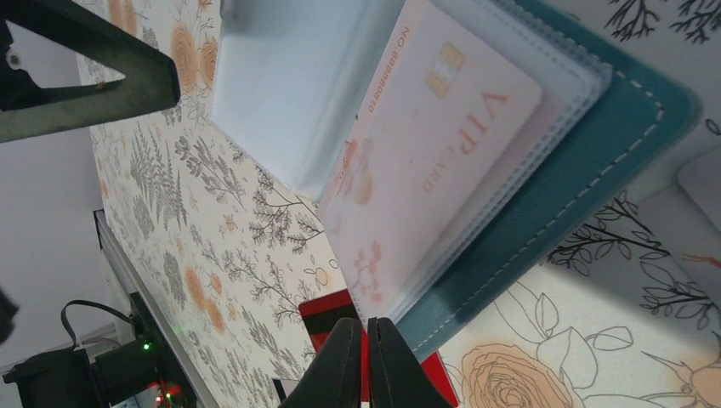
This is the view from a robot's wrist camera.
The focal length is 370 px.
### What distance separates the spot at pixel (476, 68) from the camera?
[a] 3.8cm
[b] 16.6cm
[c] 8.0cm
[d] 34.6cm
c

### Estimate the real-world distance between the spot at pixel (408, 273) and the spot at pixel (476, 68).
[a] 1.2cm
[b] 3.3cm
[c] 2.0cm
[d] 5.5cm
d

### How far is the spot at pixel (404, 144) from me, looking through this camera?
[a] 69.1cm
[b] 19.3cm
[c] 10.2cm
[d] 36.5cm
c

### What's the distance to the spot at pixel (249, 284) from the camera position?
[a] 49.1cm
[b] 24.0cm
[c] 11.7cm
b

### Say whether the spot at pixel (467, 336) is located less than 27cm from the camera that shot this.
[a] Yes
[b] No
a

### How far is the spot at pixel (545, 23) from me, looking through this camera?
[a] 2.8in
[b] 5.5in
a

